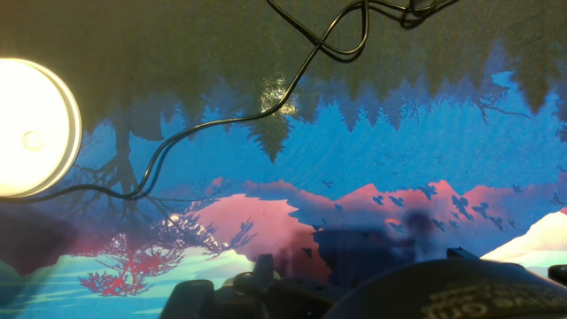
Query: please estimate depth for pixel 107,293
Use inches. Round it.
Result: 17
Query: Can you tell how far pixel 355,218 is from the camera? Use inches. Round it.
Result: 17
Query: Could you work out the distance between pixel 473,142 and pixel 107,293? Use inches. Round it.
Result: 17
Query: Give me the depth of pixel 251,202. Use inches. Round it.
Result: 17
Query: Is pixel 249,121 less than 40 inches away from where the picture was taken? Yes or no?
Result: yes
Query: Does pixel 473,142 fall at a range of less than 8 inches from the camera? Yes or no?
Result: no
Query: What's the depth of pixel 328,75 in this frame? Use inches. Round it.
Result: 17
Query: Find the distance between pixel 355,218 and pixel 328,75. Use inches. Round it.
Result: 6
